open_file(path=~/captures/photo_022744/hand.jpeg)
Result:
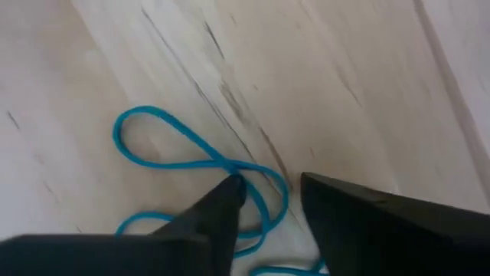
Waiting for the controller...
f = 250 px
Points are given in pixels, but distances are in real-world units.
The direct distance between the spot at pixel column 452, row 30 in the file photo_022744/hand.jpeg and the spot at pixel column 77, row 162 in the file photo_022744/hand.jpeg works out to 161 millimeters.
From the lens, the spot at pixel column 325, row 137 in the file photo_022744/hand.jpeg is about 103 millimeters away.
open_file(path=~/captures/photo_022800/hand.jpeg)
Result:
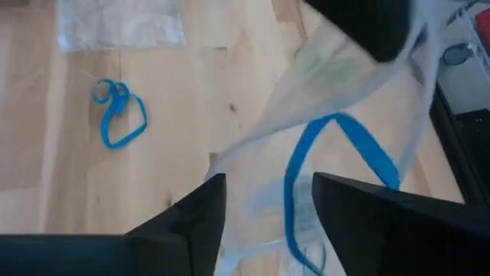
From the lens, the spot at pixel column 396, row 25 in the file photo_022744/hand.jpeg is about 100 millimeters away.
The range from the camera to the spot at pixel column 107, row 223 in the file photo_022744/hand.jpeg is 100 millimeters.
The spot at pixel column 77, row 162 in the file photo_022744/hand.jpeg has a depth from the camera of 97 millimeters.
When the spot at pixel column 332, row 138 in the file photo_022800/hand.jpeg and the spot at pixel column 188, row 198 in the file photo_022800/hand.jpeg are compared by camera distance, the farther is the spot at pixel column 332, row 138 in the file photo_022800/hand.jpeg.
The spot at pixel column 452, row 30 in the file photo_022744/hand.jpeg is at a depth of 102 millimeters.
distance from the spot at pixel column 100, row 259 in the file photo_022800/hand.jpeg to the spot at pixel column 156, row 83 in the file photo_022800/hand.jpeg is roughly 312 millimeters
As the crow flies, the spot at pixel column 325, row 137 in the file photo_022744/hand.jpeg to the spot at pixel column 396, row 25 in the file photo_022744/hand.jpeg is 53 millimeters.
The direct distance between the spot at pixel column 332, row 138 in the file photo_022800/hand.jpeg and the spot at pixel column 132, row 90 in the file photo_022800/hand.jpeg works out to 272 millimeters.
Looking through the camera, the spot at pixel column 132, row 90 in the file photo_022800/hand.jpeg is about 310 millimeters away.
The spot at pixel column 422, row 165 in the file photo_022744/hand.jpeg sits 107 millimeters from the camera.
